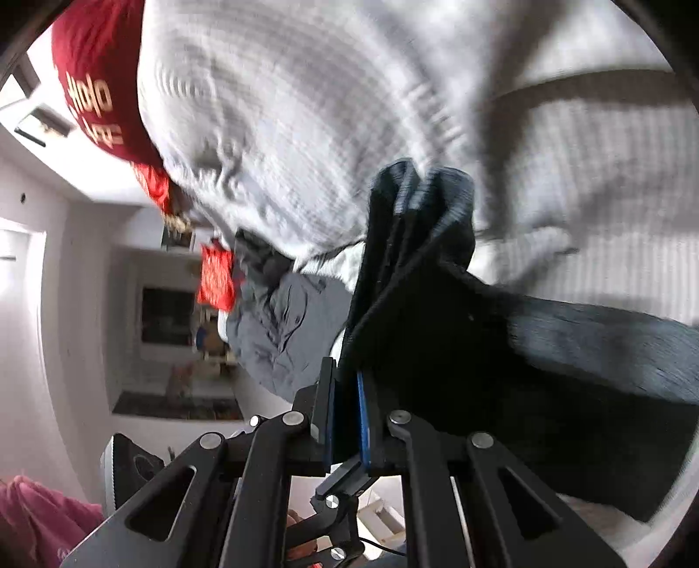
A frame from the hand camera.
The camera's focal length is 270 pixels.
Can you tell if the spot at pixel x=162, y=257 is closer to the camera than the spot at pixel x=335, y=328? No
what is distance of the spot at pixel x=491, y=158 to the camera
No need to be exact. Approximately 7 inches
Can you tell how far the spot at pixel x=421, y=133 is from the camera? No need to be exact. Approximately 9 inches
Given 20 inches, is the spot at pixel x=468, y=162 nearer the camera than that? Yes
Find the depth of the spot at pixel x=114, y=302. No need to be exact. Approximately 105 inches
